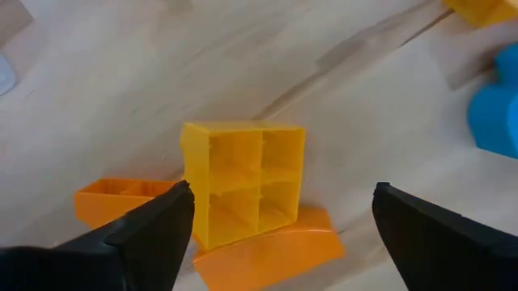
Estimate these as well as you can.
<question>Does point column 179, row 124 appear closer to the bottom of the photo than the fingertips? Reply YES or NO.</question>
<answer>NO.</answer>
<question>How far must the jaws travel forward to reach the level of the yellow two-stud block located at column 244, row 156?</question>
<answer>Around 3.8 centimetres.</answer>
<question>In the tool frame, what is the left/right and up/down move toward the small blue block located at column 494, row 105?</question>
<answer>12.7 centimetres to the right, 2.7 centimetres up.</answer>
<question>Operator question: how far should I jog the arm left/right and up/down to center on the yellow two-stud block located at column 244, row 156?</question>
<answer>2.0 centimetres to the left, 0.2 centimetres up.</answer>
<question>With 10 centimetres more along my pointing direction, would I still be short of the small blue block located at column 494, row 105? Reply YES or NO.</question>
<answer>NO.</answer>
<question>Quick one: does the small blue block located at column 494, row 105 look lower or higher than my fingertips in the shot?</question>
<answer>Higher.</answer>
